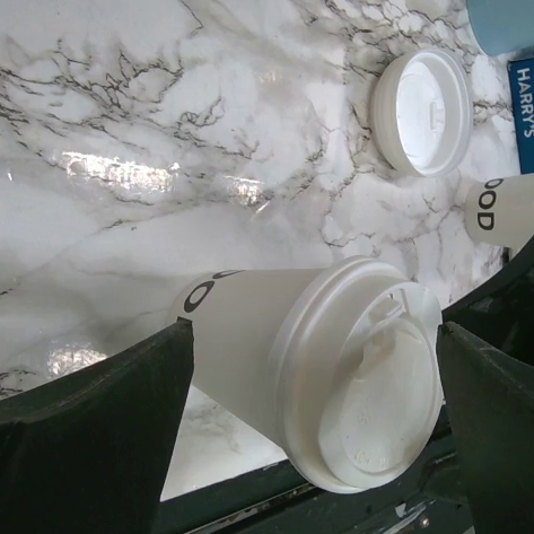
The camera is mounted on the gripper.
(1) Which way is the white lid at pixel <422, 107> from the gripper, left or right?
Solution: right
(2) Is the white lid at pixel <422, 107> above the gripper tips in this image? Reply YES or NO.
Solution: YES
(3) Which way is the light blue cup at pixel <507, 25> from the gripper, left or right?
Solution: right
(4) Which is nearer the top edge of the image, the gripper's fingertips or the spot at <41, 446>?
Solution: the gripper's fingertips
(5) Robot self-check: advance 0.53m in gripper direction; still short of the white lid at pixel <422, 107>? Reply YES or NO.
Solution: NO
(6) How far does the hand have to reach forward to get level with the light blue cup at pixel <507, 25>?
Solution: 0.357m
